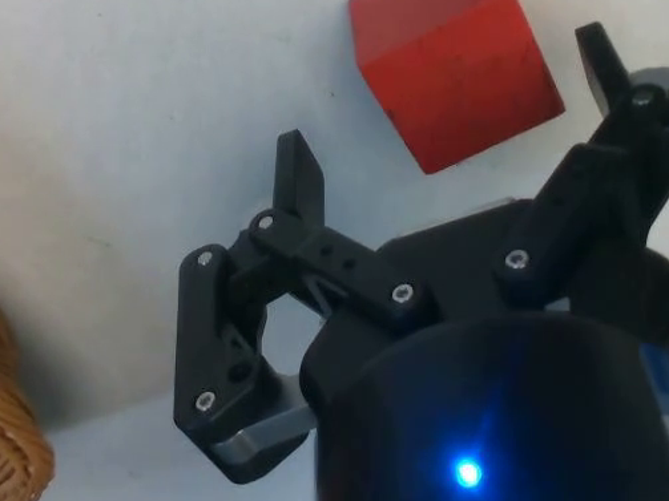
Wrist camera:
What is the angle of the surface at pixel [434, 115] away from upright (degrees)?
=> Roughly 90°
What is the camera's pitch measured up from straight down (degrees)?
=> Roughly 42°
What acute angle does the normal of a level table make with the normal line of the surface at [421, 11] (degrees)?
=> Roughly 89°
